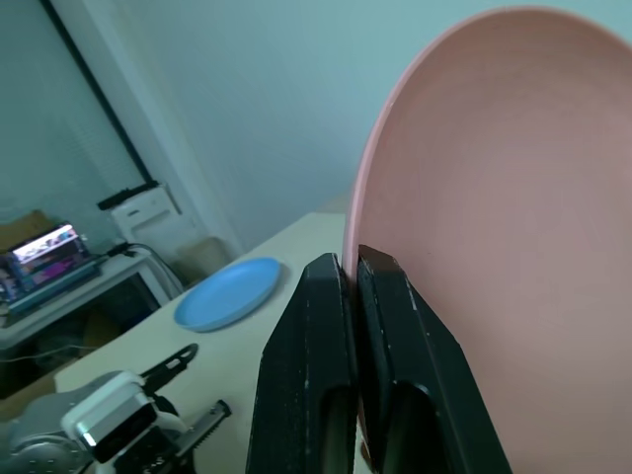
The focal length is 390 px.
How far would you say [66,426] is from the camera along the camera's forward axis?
0.766 feet

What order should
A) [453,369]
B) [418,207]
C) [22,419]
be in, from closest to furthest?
[453,369] < [418,207] < [22,419]

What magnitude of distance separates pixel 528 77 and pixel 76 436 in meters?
0.294

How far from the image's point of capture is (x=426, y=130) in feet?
0.383

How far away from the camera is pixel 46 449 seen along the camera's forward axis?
290 millimetres

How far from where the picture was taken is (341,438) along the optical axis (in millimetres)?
61

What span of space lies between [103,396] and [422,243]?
22.4 cm

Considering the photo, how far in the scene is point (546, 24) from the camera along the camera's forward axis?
125mm

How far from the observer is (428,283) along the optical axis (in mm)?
116

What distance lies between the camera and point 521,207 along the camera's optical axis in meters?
0.136

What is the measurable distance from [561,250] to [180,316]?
0.633 meters

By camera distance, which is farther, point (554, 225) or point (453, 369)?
point (554, 225)

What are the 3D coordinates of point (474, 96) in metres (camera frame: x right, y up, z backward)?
(0.054, 0.046, -0.127)

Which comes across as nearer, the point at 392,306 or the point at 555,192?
the point at 392,306

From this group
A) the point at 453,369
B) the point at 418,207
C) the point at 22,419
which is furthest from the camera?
the point at 22,419

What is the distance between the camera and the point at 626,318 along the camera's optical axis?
0.440 feet

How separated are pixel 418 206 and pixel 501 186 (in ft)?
0.126

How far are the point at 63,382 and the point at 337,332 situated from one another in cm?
76.5

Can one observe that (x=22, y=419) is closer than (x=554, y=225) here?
No

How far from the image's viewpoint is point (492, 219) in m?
0.130

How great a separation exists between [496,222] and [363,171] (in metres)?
0.066

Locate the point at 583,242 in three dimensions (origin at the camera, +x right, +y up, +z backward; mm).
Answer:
(100, -2, -142)

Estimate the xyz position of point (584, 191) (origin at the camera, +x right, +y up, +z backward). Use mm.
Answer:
(105, 18, -147)
